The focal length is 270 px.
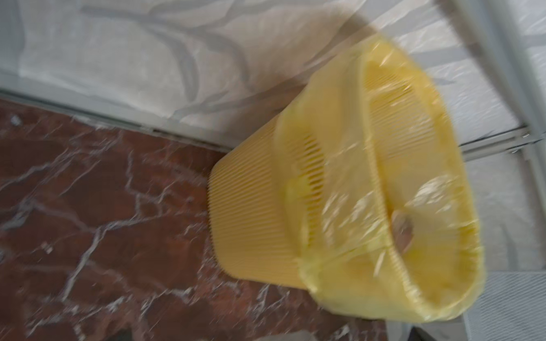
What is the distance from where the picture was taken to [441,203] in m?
0.372

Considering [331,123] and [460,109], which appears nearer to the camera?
[331,123]

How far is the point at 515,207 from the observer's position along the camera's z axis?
1.930 ft

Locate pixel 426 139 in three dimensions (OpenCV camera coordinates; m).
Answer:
(0.218, -0.040, 0.395)

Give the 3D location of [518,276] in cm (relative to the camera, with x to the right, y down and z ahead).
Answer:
(49.4, 20.1, 54.5)

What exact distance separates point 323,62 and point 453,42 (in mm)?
161

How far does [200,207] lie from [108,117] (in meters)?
0.176

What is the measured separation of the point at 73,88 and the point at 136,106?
7.9 cm

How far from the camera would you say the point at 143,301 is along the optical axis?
34.9cm

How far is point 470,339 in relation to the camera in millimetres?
526

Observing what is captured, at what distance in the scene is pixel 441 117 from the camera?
1.263 ft

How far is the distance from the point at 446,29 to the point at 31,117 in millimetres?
500

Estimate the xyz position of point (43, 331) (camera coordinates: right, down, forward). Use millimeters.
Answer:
(-245, 161, 281)

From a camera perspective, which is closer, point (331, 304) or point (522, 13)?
point (331, 304)

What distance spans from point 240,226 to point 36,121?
272mm

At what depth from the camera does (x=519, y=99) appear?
413 millimetres

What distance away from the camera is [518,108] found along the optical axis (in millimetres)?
448

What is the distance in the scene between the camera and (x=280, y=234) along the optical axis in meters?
0.296

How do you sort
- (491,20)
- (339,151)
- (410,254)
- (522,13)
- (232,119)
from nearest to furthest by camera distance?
(339,151), (491,20), (522,13), (410,254), (232,119)

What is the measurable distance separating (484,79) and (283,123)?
353 millimetres

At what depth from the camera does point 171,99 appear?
0.419 metres

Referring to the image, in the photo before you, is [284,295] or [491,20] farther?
[284,295]

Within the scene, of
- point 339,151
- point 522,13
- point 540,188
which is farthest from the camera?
point 540,188
